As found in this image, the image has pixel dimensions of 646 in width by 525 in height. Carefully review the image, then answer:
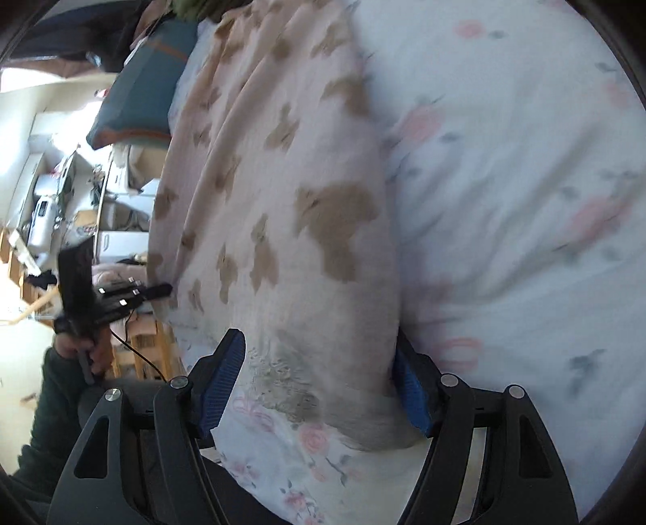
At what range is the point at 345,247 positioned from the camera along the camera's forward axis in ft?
0.347

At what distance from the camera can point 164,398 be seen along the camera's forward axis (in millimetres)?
62

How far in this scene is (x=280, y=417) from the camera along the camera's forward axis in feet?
0.503

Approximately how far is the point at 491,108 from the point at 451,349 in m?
0.108

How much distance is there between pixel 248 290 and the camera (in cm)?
16.5

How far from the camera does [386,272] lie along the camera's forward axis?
0.329 ft

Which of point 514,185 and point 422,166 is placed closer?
point 514,185

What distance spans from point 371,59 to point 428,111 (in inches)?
2.28

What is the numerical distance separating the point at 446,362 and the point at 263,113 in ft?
0.681

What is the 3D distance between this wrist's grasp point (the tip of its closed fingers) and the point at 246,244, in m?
0.082

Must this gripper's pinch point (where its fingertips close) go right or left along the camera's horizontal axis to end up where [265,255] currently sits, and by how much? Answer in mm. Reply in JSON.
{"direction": "left", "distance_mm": 31}

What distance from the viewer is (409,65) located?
0.096 meters

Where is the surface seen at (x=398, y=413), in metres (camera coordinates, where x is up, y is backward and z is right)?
(-0.065, -0.093, 0.038)

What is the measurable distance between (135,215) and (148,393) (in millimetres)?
2968

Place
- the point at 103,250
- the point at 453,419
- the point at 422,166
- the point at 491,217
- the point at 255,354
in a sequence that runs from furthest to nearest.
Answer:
the point at 103,250 → the point at 255,354 → the point at 422,166 → the point at 491,217 → the point at 453,419

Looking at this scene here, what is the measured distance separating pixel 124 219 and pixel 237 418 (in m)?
2.727

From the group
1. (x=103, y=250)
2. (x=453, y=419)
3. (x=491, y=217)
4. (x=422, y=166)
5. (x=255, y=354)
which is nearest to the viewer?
(x=453, y=419)

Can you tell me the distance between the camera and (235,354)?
0.104m

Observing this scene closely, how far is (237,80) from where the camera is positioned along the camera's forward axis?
20.7cm

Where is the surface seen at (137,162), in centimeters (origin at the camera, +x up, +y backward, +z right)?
(36.4, -64.0, -60.3)

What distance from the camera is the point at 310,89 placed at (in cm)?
13.3

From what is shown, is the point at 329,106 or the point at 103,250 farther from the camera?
the point at 103,250

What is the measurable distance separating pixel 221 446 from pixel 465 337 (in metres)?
0.270

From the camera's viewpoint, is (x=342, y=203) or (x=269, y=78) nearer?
(x=342, y=203)

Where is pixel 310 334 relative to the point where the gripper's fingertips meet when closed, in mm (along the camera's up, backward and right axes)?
(5, 12, -3)

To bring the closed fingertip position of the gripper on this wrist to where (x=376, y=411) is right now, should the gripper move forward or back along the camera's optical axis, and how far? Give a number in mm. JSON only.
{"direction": "back", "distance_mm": 35}

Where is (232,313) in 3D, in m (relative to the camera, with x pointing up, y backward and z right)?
(-0.035, -0.184, -0.063)
